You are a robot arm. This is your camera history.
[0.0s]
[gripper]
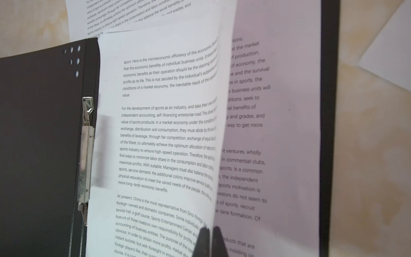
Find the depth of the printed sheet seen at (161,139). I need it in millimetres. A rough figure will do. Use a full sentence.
The distance between the lens and the printed sheet seen at (161,139) is 169 mm.
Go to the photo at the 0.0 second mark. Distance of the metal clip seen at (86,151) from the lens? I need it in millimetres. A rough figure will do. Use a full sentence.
The estimated depth of the metal clip seen at (86,151) from the camera is 199 mm.
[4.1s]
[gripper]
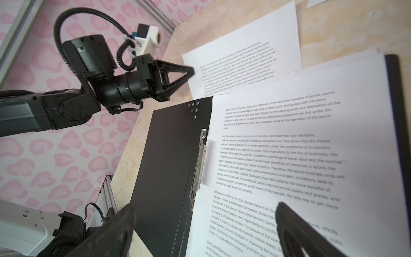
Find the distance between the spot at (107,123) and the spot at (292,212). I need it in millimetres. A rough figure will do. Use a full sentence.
The 3D distance between the spot at (107,123) and the spot at (292,212) comes to 733 mm.
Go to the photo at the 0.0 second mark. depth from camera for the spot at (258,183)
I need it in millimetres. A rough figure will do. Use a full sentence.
The estimated depth of the spot at (258,183) from the camera is 132 mm.
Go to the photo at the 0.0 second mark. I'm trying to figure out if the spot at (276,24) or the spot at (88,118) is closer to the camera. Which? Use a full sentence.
Between the spot at (276,24) and the spot at (88,118), the lens is nearest to the spot at (276,24).
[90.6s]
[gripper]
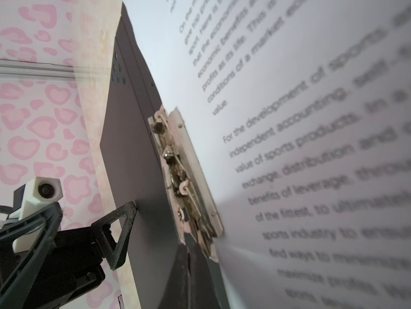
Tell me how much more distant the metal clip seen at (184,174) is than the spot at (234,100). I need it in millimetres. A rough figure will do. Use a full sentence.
The metal clip seen at (184,174) sits deeper in the scene than the spot at (234,100), by 33 mm.
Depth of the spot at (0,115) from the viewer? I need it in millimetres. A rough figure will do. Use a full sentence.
The distance between the camera and the spot at (0,115) comes out to 447 mm.
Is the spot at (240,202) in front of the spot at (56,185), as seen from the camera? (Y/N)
Y.
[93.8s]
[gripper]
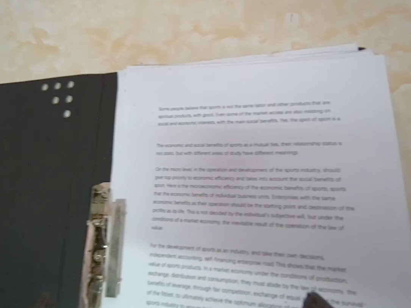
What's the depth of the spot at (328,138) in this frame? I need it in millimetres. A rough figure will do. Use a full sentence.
In this image, the depth of the spot at (328,138) is roughly 212 mm.
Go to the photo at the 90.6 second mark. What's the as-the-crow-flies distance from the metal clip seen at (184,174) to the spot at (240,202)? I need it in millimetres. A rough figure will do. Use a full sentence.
The direct distance between the metal clip seen at (184,174) and the spot at (240,202) works out to 39 mm.
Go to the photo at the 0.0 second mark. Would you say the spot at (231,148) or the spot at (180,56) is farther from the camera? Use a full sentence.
When the spot at (231,148) and the spot at (180,56) are compared by camera distance, the farther is the spot at (180,56).
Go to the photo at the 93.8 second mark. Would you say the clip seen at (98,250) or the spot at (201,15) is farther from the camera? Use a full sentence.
Of the clip seen at (98,250) and the spot at (201,15), the more distant from the viewpoint is the spot at (201,15).
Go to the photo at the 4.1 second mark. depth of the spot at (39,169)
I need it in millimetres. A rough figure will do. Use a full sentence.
Measured from the camera, the spot at (39,169) is 529 mm away.
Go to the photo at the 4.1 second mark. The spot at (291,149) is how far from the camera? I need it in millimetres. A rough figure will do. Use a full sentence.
The spot at (291,149) sits 168 mm from the camera.
